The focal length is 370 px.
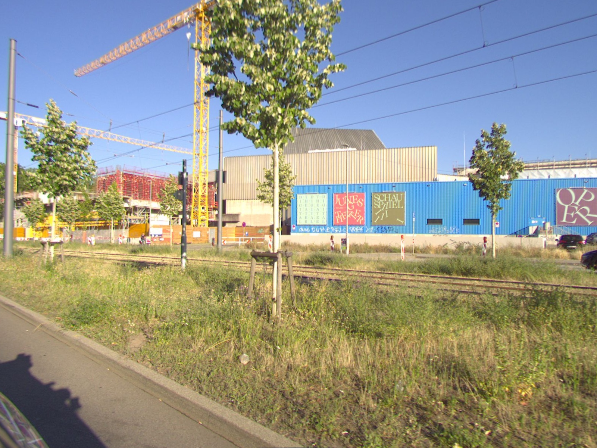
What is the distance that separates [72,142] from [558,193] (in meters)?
49.7

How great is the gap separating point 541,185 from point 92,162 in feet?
158

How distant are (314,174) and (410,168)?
59.1ft

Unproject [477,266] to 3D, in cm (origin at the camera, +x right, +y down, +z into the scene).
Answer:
(603, 138, 1252)

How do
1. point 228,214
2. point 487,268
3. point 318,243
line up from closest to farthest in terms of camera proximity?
point 487,268
point 318,243
point 228,214

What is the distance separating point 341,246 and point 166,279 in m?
25.8

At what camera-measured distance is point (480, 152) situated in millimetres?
14905

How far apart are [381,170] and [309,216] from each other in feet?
77.3

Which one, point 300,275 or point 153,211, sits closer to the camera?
point 300,275

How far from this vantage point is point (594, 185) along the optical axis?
43.2m

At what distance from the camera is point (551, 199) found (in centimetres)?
4440

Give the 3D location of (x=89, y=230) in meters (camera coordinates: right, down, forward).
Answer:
(-35.45, 1.11, 63.37)

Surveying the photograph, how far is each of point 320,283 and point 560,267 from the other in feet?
26.7

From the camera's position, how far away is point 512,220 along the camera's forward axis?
45425 mm

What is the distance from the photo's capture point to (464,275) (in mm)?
12947

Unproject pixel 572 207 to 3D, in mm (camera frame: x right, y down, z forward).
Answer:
(32255, -1943, 43728)

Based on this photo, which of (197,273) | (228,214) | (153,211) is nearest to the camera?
(197,273)

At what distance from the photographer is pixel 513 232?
149ft

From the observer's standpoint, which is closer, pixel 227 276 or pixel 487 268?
pixel 227 276

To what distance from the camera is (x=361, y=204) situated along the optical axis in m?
50.6

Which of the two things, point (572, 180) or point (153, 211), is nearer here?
point (572, 180)

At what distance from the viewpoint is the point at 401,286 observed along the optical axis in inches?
394

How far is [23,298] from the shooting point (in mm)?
7771
